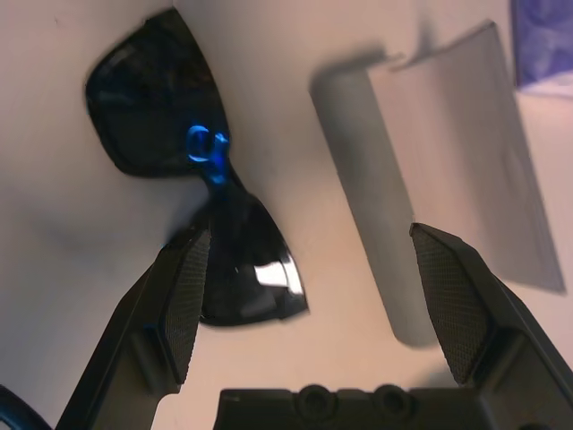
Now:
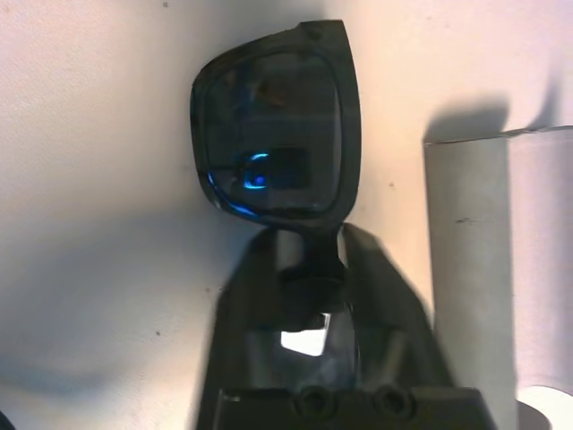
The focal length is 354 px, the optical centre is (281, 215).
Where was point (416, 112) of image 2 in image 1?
[298, 69]
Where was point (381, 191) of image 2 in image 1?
[283, 137]
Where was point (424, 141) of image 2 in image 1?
[311, 90]
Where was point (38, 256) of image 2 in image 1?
out of view
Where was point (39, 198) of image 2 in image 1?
out of view
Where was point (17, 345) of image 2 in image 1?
out of view
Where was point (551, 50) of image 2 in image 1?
out of view
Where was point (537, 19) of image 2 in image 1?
out of view
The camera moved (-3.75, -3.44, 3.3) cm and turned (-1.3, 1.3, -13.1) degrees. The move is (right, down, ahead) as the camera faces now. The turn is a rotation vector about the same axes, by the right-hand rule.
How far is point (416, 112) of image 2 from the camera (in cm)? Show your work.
Match in image 1: (298, 69)
Lens distortion: small
Corrected for the turn = (298, 69) rotated by (1.3, -1.3, 13.1) degrees = (324, 67)
Parallax in x = 324 - 416 = -92 px
Pixels from centre = 324 - 281 = 43 px
Depth = (focal length * move right - pixels from centre * move ahead) / parallax = (354 * (-3.75) - 43 * 3.3) / (-92) = (-1327.5 - 141.9) / (-92) = -1469.4 / (-92) = 16.0 cm
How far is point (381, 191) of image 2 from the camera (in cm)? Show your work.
Match in image 1: (283, 137)
Lens distortion: small
Corrected for the turn = (283, 137) rotated by (1.3, -1.3, 13.1) degrees = (294, 130)
Parallax in x = 294 - 381 = -87 px
Pixels from centre = 294 - 281 = 13 px
Depth = (focal length * move right - pixels from centre * move ahead) / parallax = (354 * (-3.75) - 13 * 3.3) / (-87) = (-1327.5 - 42.9) / (-87) = -1370.4 / (-87) = 15.8 cm
